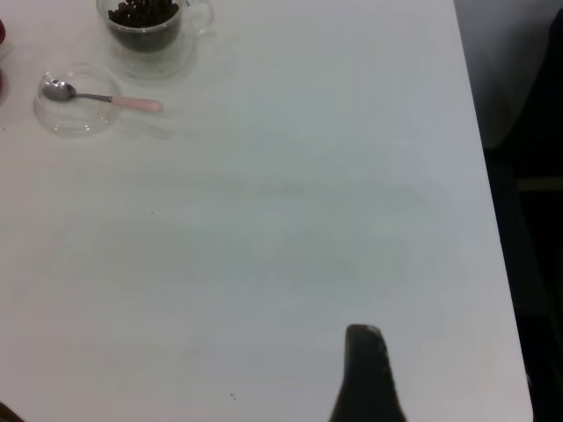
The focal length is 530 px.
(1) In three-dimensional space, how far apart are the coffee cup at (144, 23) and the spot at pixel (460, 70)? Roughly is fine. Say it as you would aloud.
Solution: Fourteen inches.
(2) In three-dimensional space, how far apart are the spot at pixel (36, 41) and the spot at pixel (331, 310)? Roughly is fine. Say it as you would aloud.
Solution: Seventeen inches.
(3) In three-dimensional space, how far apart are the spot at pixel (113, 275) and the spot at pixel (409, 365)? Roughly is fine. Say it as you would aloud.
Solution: Ten inches.
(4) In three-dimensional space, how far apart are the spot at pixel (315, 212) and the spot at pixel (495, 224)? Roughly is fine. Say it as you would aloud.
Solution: Seven inches.
